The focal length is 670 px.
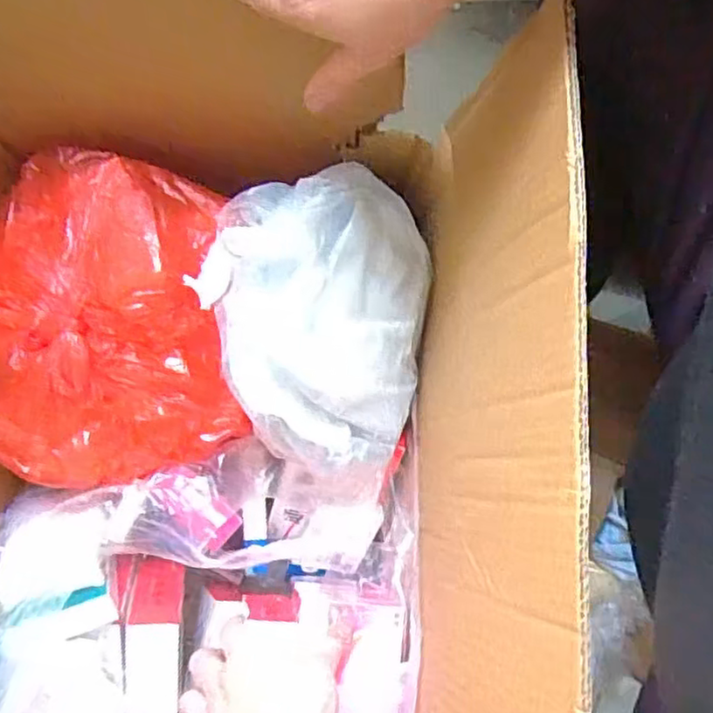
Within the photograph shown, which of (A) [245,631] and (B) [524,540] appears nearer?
(B) [524,540]

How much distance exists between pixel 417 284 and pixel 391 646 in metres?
0.279

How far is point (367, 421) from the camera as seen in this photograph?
0.526 meters

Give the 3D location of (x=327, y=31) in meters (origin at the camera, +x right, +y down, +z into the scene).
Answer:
(-0.016, -0.179, 0.369)

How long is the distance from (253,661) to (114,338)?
0.845 ft

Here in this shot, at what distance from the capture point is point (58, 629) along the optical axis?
0.518 metres

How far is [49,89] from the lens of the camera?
1.805 ft

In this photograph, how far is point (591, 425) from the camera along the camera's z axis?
0.313 m

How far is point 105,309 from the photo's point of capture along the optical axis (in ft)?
1.671

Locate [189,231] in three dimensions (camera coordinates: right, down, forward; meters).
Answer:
(-0.134, -0.100, 0.540)

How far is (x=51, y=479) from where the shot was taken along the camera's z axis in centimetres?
53.9

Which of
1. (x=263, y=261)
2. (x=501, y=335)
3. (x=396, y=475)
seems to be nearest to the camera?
(x=501, y=335)

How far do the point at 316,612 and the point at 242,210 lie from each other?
312 millimetres

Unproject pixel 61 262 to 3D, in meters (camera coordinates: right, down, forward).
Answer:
(-0.227, -0.072, 0.516)

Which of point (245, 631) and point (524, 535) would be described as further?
point (245, 631)

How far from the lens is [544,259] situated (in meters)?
0.358

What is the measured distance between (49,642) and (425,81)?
51.5 centimetres

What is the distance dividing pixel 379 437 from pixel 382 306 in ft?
0.353

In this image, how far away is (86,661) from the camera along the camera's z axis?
529 millimetres

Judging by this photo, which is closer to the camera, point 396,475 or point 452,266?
point 452,266

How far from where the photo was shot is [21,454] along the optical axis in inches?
20.58

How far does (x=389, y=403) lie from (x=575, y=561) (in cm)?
24.6

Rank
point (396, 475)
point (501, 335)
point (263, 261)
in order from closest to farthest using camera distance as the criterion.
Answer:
point (501, 335), point (263, 261), point (396, 475)
